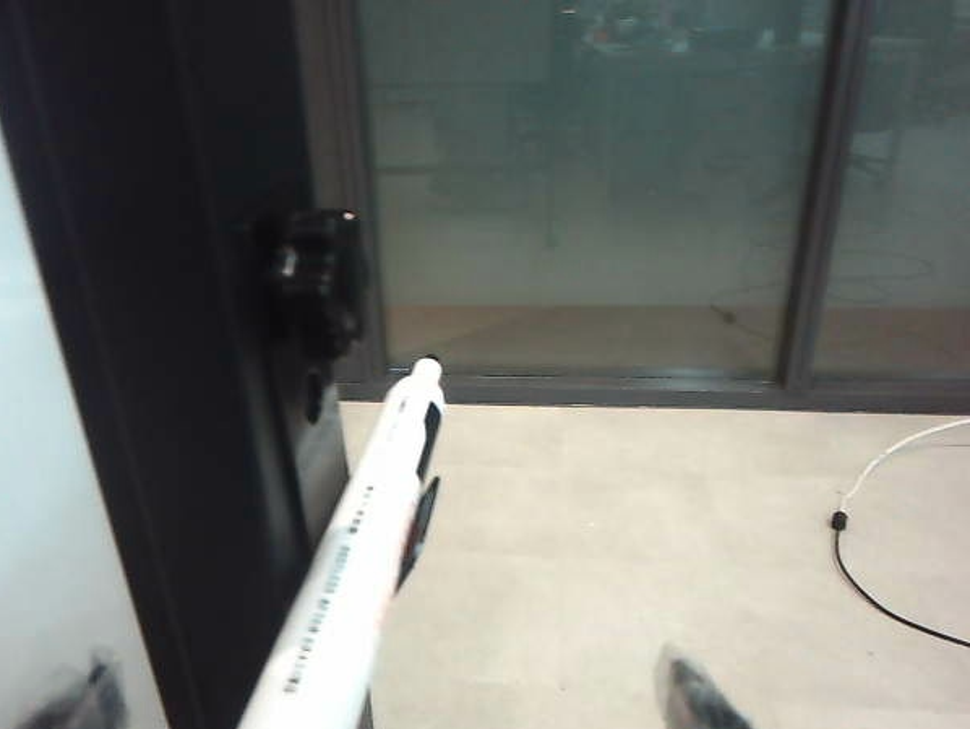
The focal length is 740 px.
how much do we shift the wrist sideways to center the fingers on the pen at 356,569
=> That's 0.8 cm to the left.
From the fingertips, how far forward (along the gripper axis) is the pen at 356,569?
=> Roughly 2.2 cm.
